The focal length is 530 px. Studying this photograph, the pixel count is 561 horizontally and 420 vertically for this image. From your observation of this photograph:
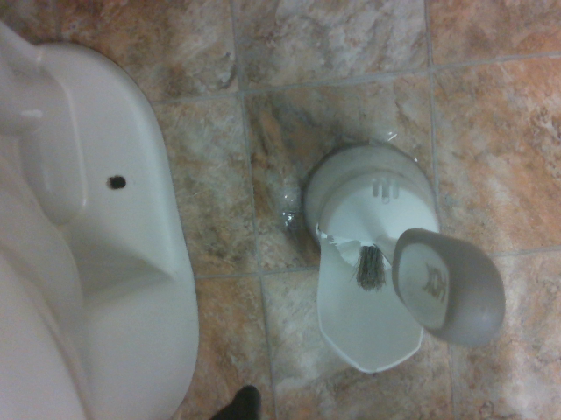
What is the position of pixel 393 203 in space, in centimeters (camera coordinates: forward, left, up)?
(39.8, -8.3, 0.0)

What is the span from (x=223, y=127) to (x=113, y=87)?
12.2 centimetres

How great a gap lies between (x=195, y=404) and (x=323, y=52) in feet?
1.393

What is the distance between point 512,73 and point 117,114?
41.0cm

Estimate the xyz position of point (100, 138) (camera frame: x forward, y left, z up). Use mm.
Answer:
(576, 196, 71)

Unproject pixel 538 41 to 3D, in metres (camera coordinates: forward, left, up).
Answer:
(0.532, -0.254, 0.162)

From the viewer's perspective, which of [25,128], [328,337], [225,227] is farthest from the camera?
[225,227]

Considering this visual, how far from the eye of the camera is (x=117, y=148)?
0.575 meters

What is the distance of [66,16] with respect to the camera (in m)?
0.586

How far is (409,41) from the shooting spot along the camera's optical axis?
54.6 cm

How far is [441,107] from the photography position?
0.550m

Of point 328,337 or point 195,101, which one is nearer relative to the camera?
point 328,337

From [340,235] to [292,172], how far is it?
7.36 inches

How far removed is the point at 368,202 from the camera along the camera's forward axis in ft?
1.314

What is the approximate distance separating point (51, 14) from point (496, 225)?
529 mm

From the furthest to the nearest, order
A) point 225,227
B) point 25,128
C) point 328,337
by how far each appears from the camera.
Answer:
1. point 225,227
2. point 25,128
3. point 328,337

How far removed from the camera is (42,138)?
0.553 metres

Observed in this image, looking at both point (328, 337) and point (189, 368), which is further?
point (189, 368)

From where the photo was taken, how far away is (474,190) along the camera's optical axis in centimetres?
55.6

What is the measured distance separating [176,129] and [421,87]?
26.5 cm

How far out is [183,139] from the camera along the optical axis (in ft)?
1.925

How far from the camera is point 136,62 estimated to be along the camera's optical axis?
0.583 meters

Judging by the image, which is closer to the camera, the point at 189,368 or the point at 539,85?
the point at 539,85
